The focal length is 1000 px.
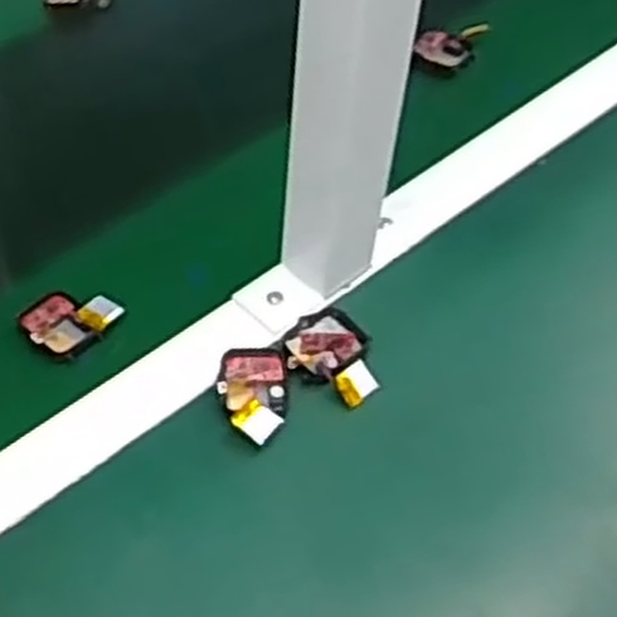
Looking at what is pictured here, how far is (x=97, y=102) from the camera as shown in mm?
910

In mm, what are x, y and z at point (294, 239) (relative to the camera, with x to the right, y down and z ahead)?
(-9, -39, 584)

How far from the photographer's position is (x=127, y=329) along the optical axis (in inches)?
22.76

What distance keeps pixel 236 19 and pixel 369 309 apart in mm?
375

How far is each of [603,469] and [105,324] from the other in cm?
27.8

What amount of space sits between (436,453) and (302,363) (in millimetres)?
86

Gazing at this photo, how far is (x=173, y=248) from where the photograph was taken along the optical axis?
579 millimetres

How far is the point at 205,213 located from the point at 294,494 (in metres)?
0.174

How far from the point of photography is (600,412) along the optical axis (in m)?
0.559

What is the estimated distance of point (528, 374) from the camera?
57.3cm

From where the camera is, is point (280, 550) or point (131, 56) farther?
point (131, 56)

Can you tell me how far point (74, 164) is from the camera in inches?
37.39

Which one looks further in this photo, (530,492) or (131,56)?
(131,56)

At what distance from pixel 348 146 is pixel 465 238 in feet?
0.455

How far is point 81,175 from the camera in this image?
3.148 ft

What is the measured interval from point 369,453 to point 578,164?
0.268 metres

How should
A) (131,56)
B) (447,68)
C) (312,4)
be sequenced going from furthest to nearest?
(131,56)
(447,68)
(312,4)

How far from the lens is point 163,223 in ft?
1.887

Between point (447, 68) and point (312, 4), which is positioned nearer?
point (312, 4)

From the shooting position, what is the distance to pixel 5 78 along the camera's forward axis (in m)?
0.880

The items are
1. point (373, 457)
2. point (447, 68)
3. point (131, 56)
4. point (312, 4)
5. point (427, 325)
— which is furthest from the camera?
point (131, 56)

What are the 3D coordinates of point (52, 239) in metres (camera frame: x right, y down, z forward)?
(-0.260, -0.070, 1.001)

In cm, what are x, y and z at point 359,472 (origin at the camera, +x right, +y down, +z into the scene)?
(2.6, 8.5, 52.1)
